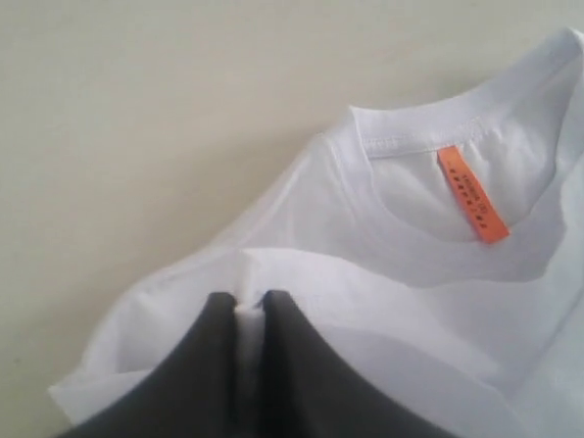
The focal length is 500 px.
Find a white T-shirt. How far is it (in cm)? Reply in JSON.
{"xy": [398, 271], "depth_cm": 24.8}
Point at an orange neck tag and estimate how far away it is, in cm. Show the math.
Pixel: (487, 224)
Edges: (441, 149), (498, 240)
Size in the image = √((498 - 441)² + (240 - 149)²) = 107 px
Actual size ≈ 5.7 cm
Depth = focal length · actual size / size in the image = 500 · 5.7 / 107 = 26.6 cm
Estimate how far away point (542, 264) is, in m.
0.271
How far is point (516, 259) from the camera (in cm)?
26.8
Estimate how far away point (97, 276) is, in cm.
21.1
